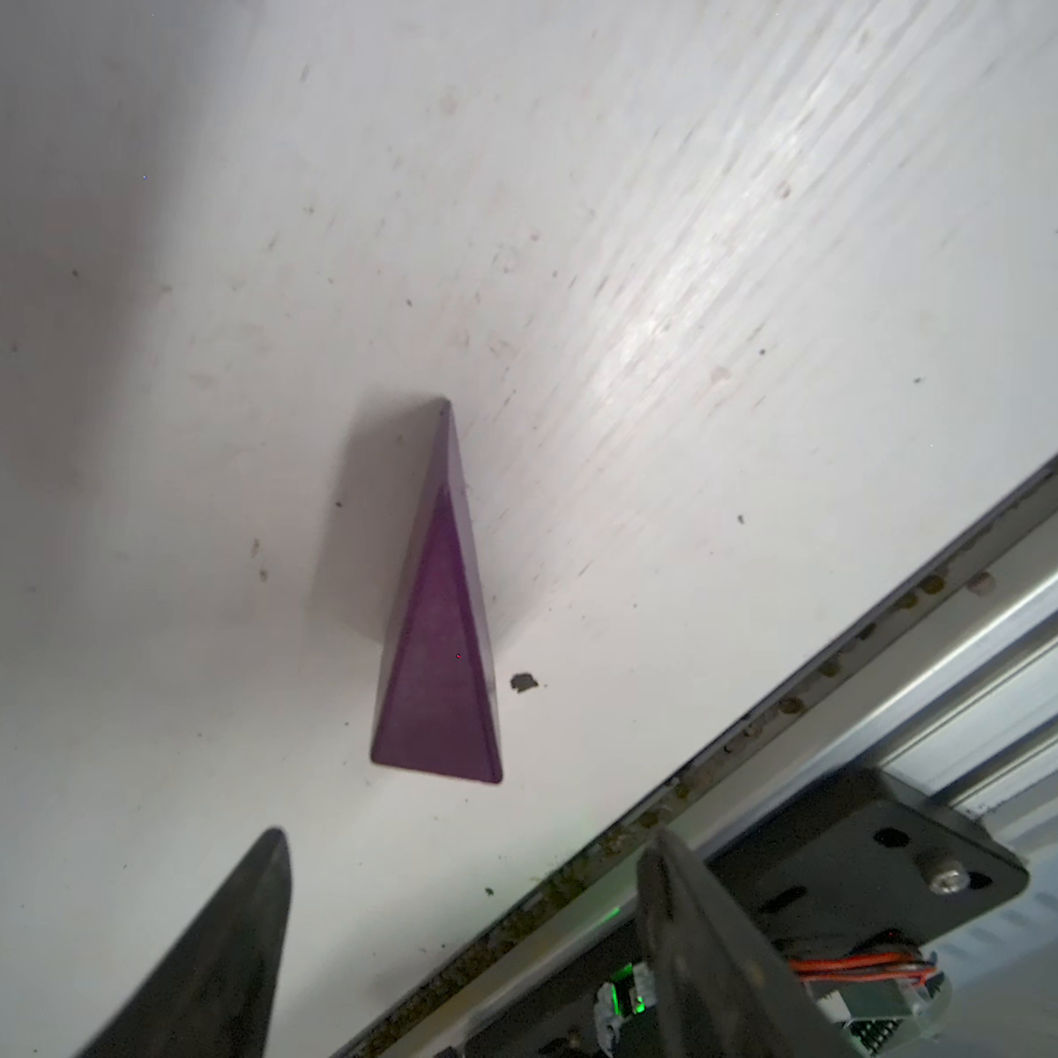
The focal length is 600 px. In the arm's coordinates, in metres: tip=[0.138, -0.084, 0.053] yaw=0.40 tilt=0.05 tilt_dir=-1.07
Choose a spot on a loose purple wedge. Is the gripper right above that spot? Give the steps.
Loose purple wedge: at (437, 642)
Where the gripper would land: (465, 758)
Gap right in the image ~ -0.004 m
Gap up in the image ~ 0.026 m
Image right, in the arm's axes = (cos(yaw), sin(yaw)) = (cos(0.40), sin(0.40)) = (0.921, 0.389)
Image up, in the arm's axes = (-sin(yaw), cos(yaw)) = (-0.389, 0.921)
Move = gap right * image right + gap up * image up = -0.004 * (0.921, 0.389) + 0.026 * (-0.389, 0.921) = (-0.014, 0.022) m
New position = tip + move = (0.138, -0.084) + (-0.014, 0.022) = (0.124, -0.062) m
Length of the move = sqrt((-0.014)**2 + 0.022**2) = 0.026 m
Lined up (within 0.02 m)? 0.026 >= 0.02, so no
